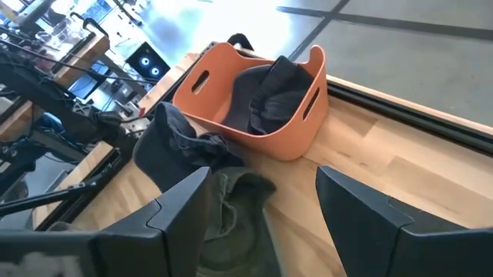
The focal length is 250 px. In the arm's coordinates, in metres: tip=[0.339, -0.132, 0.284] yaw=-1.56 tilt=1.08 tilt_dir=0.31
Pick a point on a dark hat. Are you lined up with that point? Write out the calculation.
Dark hat: pixel (269, 91)
Where the gripper would land, going straight down: (367, 276)
Offset right in the image ≈ -0.085 m
Offset up in the image ≈ 0.313 m
Image right, in the arm's axes = (cos(yaw), sin(yaw)) = (cos(-1.56), sin(-1.56)) = (0.011, -1.000)
Image up, in the arm's axes = (-sin(yaw), cos(yaw)) = (1.000, 0.011)
Move = offset right * image right + offset up * image up = -0.085 * (0.011, -1.000) + 0.313 * (1.000, 0.011) = (0.312, 0.088) m
New position = tip + move = (0.339, -0.132) + (0.312, 0.088) = (0.651, -0.044) m
Length of the move = sqrt(0.312^2 + 0.088^2) = 0.324 m
Lined up (within 0.02 m)? 0.324 >= 0.02, so no
